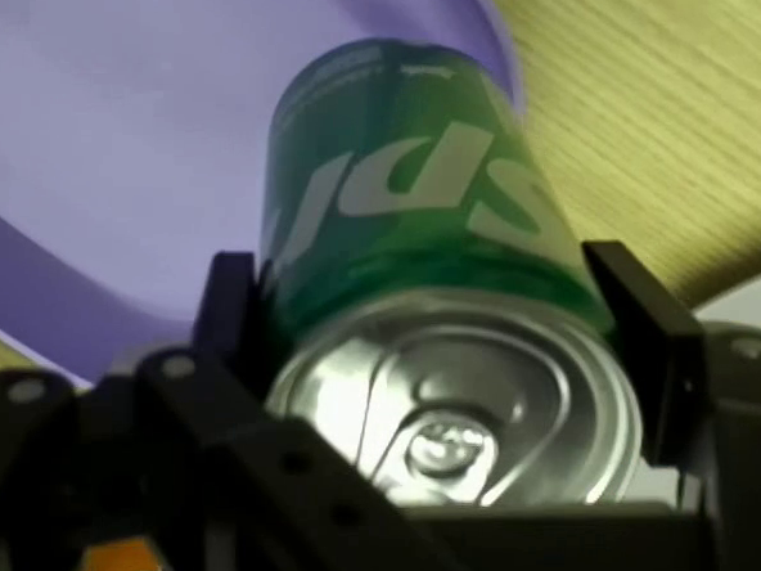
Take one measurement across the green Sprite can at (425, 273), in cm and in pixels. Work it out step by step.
Real size ≈ 4.8 cm
Edges: (261, 283), (584, 265)
Size in pixels = sqrt((584 - 261)^2 + (283 - 265)^2) = 324 px
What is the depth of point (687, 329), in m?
0.128
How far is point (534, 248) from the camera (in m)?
0.134
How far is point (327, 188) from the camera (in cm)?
15.5
